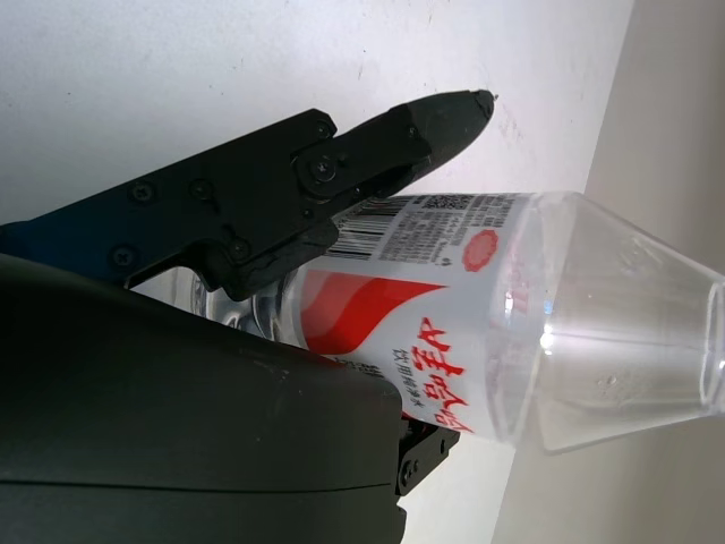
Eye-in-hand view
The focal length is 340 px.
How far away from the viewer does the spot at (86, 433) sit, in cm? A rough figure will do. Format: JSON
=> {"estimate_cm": 4}
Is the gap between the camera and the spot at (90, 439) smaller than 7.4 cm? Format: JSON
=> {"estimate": true}
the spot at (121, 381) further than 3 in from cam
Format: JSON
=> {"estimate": false}
